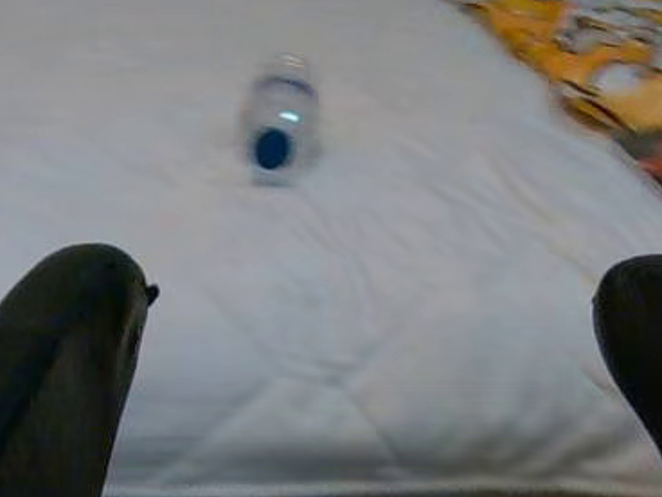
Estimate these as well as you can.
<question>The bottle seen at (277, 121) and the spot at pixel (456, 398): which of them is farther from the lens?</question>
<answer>the bottle seen at (277, 121)</answer>
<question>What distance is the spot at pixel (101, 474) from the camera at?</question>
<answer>8.8 centimetres</answer>
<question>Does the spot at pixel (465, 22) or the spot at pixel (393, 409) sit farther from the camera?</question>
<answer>the spot at pixel (465, 22)</answer>
